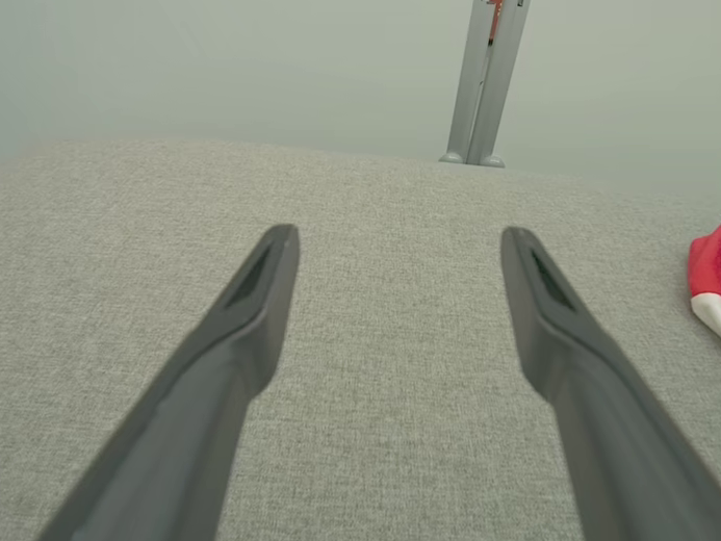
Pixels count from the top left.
Input: From where this photo was taken, how far away is the spot at pixel <287, 94>, in cm? Roughly is fine.
Output: 72
Input: From where this photo was taken, how far away is the spot at pixel <697, 331>, in cm? Roughly is fine.
Output: 28
Input: From where this photo was taken, how far away is the spot at pixel <71, 375>, in cm? Roughly is fine.
Output: 23
